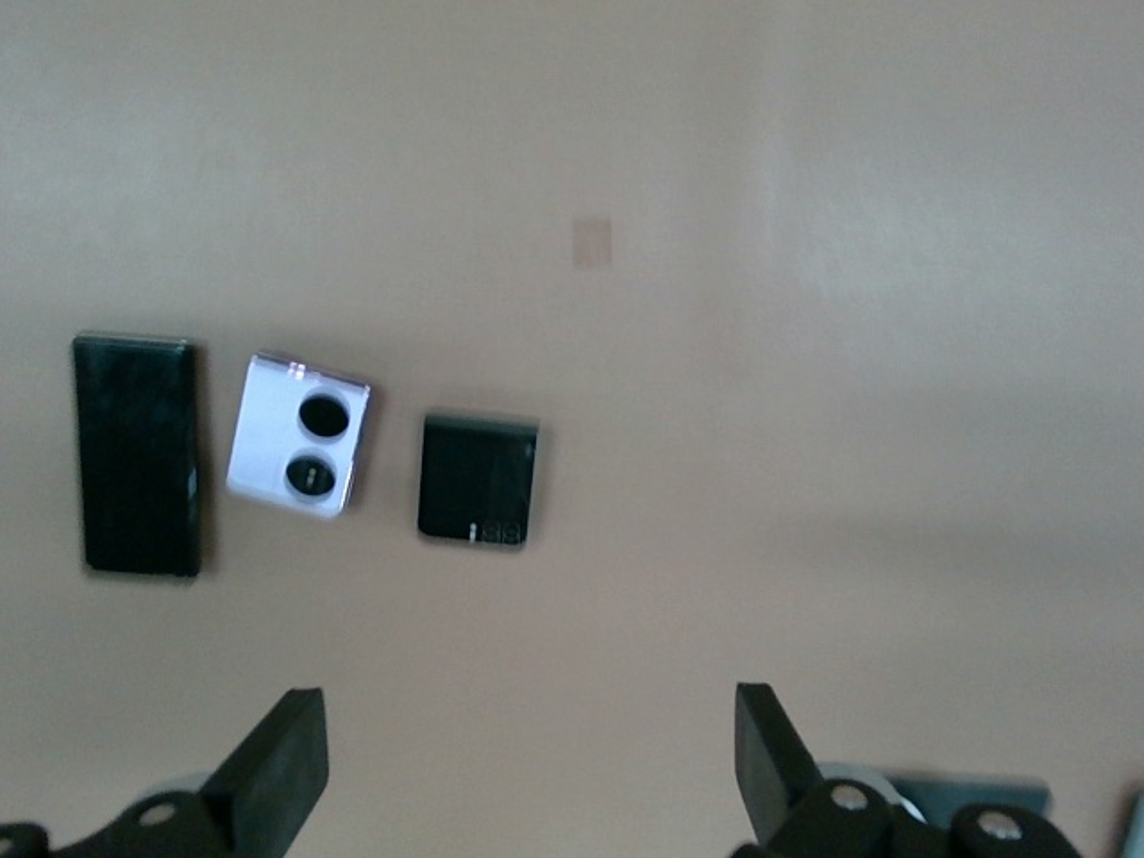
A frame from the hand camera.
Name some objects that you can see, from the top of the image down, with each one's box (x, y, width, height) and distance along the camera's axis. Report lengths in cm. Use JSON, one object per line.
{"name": "black rectangular box", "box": [73, 332, 127, 244], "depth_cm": 42.8}
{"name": "silver box with circles", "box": [227, 354, 143, 164], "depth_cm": 42.6}
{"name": "black square box", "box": [418, 415, 120, 134], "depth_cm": 44.5}

